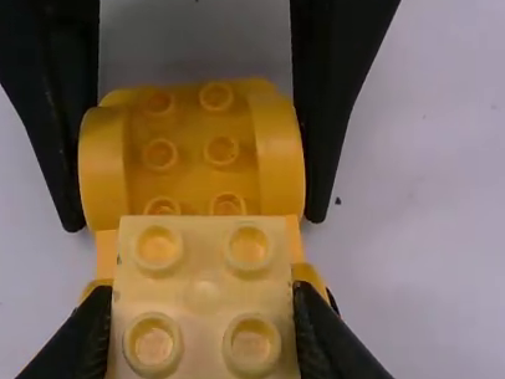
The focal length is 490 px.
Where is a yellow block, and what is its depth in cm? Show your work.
Pixel: (203, 342)
Endpoints: (112, 321), (291, 321)
Size in pixels = 291 - 112 = 179 px
Actual size ≈ 3.1 cm
Distance from the camera = focal length * actual size / size in pixels = 490 * 3.1 / 179 = 8.5 cm
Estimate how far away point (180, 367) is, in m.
0.081
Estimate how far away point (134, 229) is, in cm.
9.3
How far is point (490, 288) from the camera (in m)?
0.132
